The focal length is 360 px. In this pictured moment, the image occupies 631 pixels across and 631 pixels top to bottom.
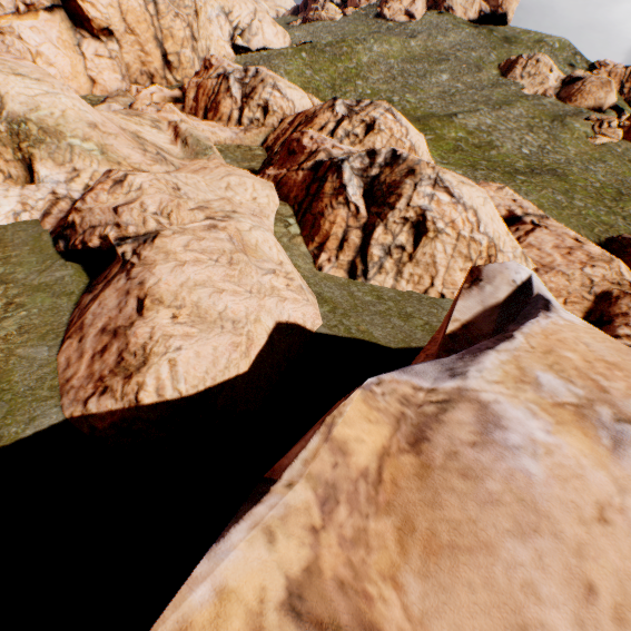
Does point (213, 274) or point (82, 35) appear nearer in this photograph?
point (213, 274)

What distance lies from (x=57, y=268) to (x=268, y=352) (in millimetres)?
10482

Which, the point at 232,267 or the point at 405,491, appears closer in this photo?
the point at 405,491

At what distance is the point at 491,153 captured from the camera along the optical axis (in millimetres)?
47722

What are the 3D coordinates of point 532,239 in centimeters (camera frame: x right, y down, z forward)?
(1386, -483, 2262)

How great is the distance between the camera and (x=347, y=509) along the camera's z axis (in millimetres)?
3210

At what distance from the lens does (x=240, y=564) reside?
2109 millimetres

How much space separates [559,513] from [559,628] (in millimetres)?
966

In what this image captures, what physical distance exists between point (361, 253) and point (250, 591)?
18.4 m

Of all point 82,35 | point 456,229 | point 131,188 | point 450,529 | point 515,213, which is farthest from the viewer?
point 82,35

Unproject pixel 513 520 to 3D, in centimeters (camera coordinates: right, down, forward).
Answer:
(195, 202, 347)

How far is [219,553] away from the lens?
211 cm

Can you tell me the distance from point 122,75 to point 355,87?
38900 millimetres

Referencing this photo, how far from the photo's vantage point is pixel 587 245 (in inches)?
832

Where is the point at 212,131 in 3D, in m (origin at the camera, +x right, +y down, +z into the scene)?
(-10.26, -18.23, 35.60)

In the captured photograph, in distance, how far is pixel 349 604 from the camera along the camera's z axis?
251 centimetres

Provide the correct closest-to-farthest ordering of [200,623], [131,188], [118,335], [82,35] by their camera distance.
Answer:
[200,623] < [118,335] < [131,188] < [82,35]

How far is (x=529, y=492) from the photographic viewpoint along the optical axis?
3.68m

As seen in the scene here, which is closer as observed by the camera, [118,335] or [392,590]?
[392,590]

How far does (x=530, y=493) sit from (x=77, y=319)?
14.5m

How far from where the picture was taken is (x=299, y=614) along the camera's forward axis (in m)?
2.18

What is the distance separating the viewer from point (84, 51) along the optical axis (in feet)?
152

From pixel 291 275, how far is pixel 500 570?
13.9 meters
